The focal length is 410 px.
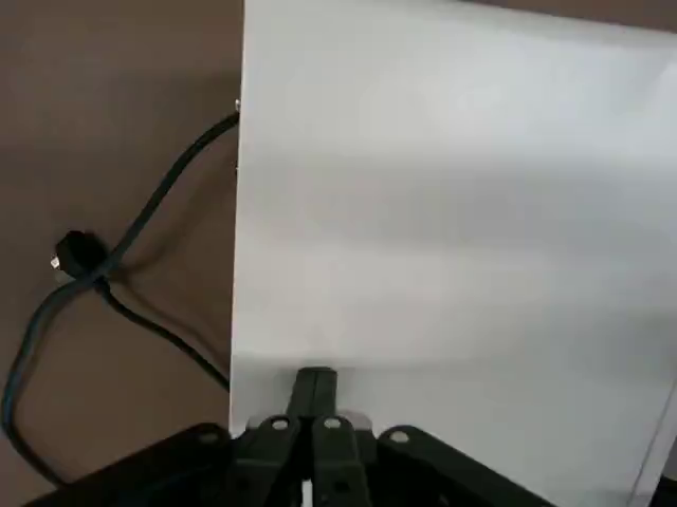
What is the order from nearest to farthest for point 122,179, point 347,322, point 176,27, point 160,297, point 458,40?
1. point 458,40
2. point 347,322
3. point 176,27
4. point 122,179
5. point 160,297

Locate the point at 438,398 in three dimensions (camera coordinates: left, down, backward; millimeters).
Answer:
(-39, 55, -162)

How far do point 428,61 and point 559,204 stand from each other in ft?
0.222

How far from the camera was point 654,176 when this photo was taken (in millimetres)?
146

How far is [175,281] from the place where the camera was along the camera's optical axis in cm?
35.6

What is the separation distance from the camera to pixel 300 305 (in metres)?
0.147

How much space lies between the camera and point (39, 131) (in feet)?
1.034

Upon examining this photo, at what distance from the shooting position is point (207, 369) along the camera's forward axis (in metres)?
0.363

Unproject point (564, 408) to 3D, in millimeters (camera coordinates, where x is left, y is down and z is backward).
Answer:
(-94, 63, -171)

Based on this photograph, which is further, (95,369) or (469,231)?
(95,369)

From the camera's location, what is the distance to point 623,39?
134 mm

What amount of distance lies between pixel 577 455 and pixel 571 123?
142 mm

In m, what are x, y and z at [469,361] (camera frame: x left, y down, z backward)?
(-0.050, 0.040, -0.159)

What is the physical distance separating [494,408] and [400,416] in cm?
3.9

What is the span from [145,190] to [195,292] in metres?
0.094

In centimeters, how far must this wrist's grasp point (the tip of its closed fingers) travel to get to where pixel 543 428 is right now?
9.8

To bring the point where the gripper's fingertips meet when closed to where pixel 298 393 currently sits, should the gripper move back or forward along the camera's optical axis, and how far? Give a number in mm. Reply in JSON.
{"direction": "back", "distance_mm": 26}

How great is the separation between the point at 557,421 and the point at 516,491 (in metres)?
0.108

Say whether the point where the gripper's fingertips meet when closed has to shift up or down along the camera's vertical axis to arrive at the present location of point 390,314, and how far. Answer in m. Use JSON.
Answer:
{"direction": "up", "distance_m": 0.031}

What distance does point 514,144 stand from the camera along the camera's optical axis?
13.8cm

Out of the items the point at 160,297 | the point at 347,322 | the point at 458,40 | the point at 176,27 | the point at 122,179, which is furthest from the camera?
the point at 160,297

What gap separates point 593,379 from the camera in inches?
6.63

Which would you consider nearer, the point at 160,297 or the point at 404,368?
the point at 404,368

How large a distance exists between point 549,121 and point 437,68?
0.141 feet

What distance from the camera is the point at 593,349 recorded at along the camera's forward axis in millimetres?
164

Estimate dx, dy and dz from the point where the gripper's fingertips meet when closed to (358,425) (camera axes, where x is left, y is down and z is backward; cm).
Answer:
(-1.5, 1.5, -0.6)
